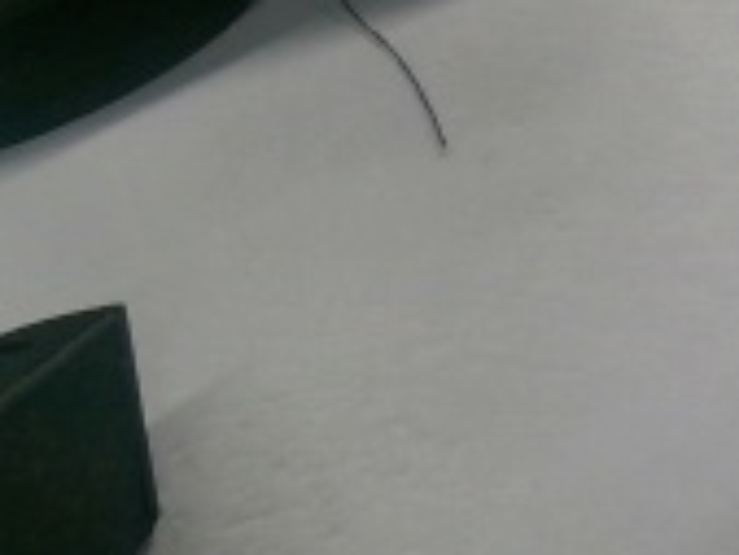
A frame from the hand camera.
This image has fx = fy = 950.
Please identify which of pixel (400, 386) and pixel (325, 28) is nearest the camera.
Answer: pixel (400, 386)
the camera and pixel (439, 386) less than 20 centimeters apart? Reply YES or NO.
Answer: YES
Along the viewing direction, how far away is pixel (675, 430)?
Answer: approximately 9.6 centimeters
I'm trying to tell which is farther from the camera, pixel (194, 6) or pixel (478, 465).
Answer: pixel (194, 6)
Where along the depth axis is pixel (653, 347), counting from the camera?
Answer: approximately 10.1 centimeters
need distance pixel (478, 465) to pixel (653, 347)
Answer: approximately 2.4 centimeters
